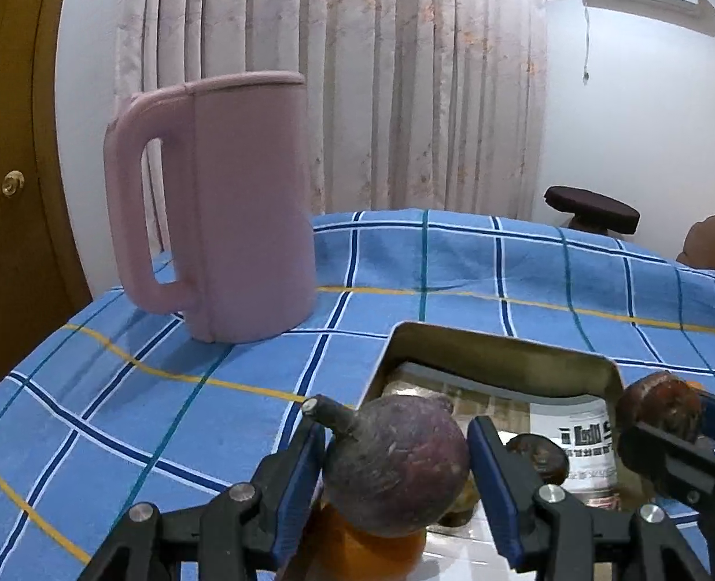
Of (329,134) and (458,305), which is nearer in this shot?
(458,305)

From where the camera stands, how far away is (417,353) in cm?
23.5

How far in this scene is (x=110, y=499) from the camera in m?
0.145

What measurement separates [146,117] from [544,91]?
8.533 ft

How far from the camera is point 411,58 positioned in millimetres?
1129

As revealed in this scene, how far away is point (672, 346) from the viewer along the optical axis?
0.257 meters

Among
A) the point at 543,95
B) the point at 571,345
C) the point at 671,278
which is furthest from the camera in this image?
the point at 543,95

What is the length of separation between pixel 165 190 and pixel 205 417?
0.555ft

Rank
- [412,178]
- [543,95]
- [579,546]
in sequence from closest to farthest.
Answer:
[579,546], [412,178], [543,95]

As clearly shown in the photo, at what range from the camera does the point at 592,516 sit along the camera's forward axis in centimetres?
5.7

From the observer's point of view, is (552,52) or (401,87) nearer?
(401,87)

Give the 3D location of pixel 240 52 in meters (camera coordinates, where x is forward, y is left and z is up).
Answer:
(0.718, 0.306, 0.607)

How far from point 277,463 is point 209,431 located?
14.1 cm

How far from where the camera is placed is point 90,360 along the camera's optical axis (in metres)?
0.235

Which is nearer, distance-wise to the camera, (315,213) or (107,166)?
(107,166)

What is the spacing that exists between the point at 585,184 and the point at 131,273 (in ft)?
8.885

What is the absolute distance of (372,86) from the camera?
3.491ft

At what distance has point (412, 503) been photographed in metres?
0.087

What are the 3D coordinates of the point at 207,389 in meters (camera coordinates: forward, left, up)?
(0.235, 0.111, -0.069)

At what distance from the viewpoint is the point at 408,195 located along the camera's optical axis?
1379 mm

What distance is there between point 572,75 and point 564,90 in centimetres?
14.3

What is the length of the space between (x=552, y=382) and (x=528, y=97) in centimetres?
232.5

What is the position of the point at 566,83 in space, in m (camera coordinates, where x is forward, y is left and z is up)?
(1.887, -1.401, 1.535)
